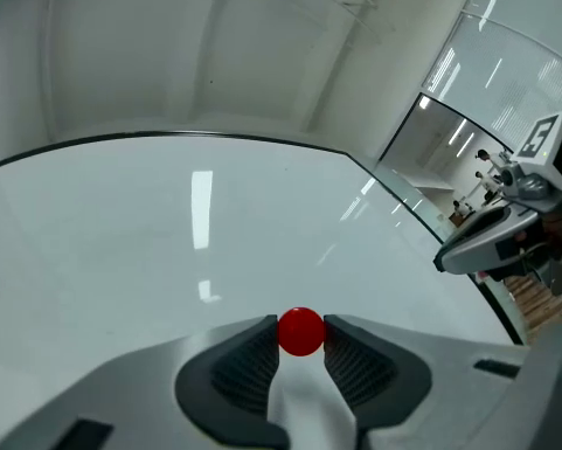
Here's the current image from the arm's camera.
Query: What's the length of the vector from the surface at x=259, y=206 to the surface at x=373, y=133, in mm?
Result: 2298
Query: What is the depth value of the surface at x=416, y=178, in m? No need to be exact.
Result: 2.41
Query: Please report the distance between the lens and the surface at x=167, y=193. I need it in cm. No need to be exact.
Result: 20
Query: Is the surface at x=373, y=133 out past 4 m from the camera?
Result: No.
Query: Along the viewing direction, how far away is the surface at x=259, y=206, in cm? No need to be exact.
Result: 23
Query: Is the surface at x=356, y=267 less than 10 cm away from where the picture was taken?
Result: No.
